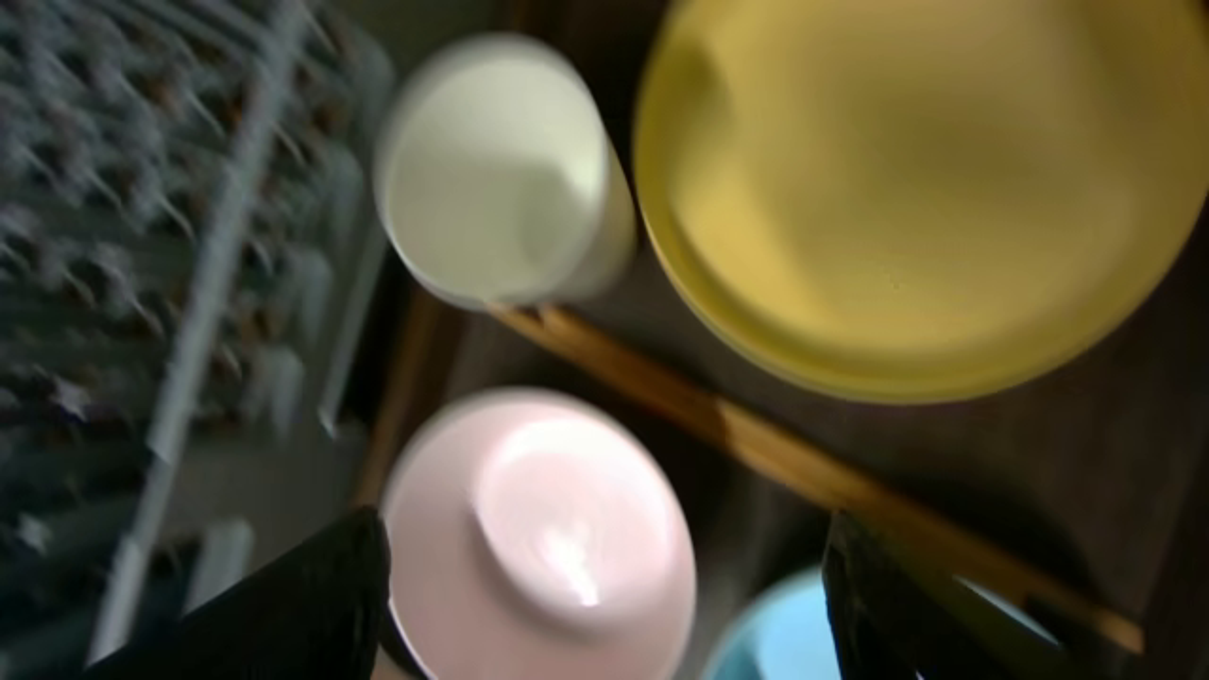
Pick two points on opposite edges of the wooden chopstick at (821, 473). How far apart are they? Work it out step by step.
Physical span ≈ 1.9 cm
Edge pixels: (808, 499), (831, 456)
Span in pixels = √((831 − 808)² + (499 − 456)²) = 49 px
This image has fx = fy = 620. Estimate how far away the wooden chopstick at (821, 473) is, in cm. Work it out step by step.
Depth = focal length × physical span ÷ span in pixels = 620 × 1.9 ÷ 49 = 24.0 cm
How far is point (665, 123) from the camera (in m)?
0.245
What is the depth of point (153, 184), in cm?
31.3
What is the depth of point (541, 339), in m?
0.269
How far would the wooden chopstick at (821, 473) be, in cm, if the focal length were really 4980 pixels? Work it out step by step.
Depth = focal length × physical span ÷ span in pixels = 4980 × 1.9 ÷ 49 = 193.1 cm
